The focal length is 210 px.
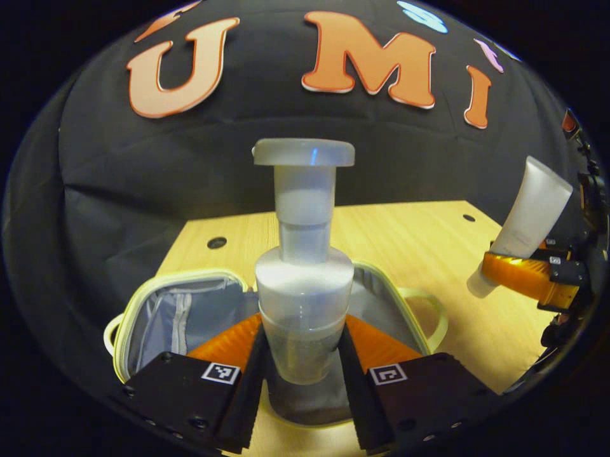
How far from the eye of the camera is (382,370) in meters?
0.061

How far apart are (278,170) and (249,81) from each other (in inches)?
19.84

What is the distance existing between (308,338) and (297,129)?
520 mm

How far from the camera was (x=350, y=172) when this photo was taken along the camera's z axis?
21.66 inches

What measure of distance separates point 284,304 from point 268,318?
0.071ft

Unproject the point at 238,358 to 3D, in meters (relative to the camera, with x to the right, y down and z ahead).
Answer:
(-0.032, 0.071, 0.075)

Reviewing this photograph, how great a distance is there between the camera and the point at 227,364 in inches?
2.71

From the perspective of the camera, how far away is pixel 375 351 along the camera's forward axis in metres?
0.083

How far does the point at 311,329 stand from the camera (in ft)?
0.298

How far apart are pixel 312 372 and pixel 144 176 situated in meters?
0.593

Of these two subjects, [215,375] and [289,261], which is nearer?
[215,375]

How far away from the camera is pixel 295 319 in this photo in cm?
8.8

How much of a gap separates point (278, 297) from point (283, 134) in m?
0.493

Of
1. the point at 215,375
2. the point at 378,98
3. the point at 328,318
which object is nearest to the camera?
the point at 215,375

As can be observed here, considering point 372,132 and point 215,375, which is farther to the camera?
point 372,132

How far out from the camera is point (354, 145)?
0.520 m

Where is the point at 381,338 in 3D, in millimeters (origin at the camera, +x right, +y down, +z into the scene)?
(45, 73, 96)

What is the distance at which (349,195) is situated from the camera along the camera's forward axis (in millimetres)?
585

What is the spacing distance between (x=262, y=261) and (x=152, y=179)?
52.5 centimetres

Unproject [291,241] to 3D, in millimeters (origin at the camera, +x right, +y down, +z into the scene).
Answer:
(-6, 7, 89)

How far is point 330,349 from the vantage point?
10.6cm

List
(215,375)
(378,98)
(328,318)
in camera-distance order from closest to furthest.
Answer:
(215,375) < (328,318) < (378,98)

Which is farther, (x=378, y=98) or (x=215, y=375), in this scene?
(x=378, y=98)
